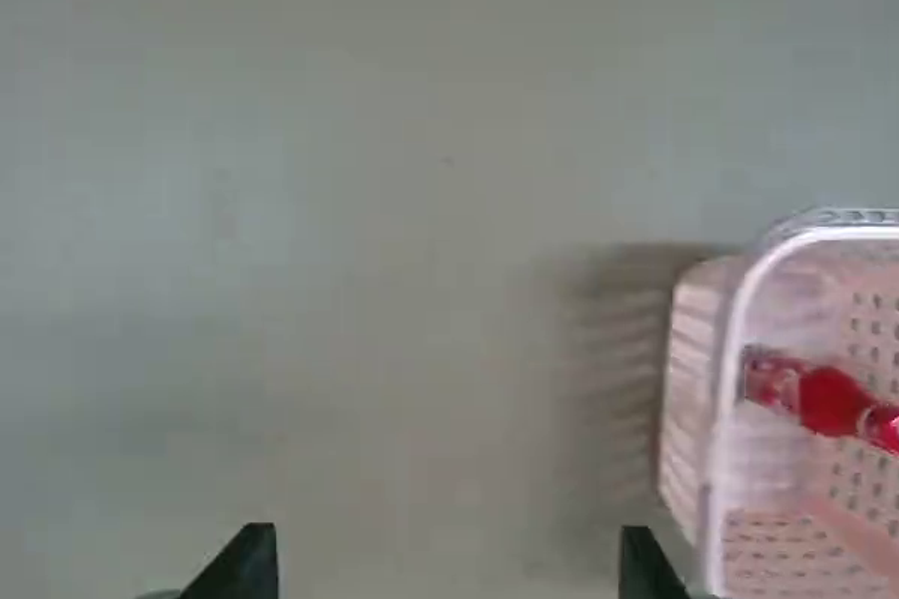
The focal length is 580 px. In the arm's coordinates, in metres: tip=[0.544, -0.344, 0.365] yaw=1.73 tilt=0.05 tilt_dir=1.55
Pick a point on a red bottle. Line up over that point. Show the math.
Red bottle: at (821, 397)
Where the gripper would land: (461, 346)
Gap right in the picture ≈ 0.248 m
Gap up in the picture ≈ -0.020 m
Picture right, in the arm's axes = (cos(yaw), sin(yaw)) = (cos(1.73), sin(1.73)) = (-0.159, 0.987)
Picture up, in the arm's axes = (-sin(yaw), cos(yaw)) = (-0.987, -0.159)
Move = gap right × picture right + gap up × picture up = 0.248 × (-0.159, 0.987) + (-0.020) × (-0.987, -0.159) = (-0.020, 0.248) m
Target = tip + move = (0.544, -0.344) + (-0.020, 0.248) = (0.524, -0.096) m
Distance to move = √((-0.020)² + 0.248²) = 0.249 m
Lined up already (within 0.02 m)? 0.249 ≥ 0.02, so no
